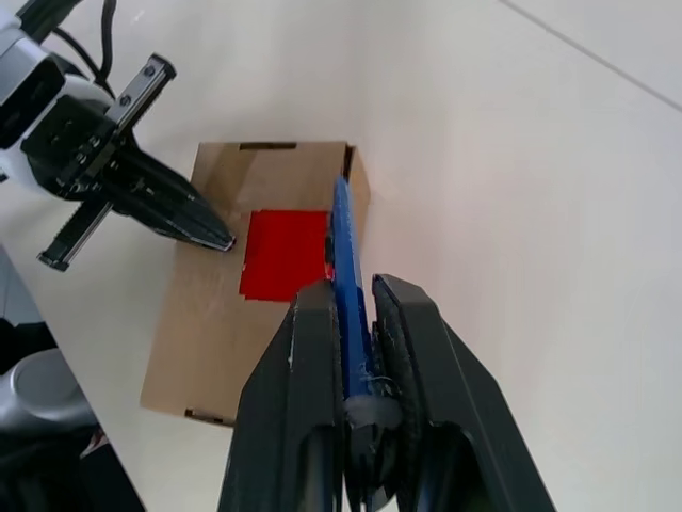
> What's the distance to the spot at (x=25, y=364) from the camera position?
That's 403 mm.
> What's the distance to the spot at (x=401, y=288) from the camera position?
That's 84 mm.
> What's the distance to the spot at (x=318, y=339) from the camera position?
That's 69 mm.
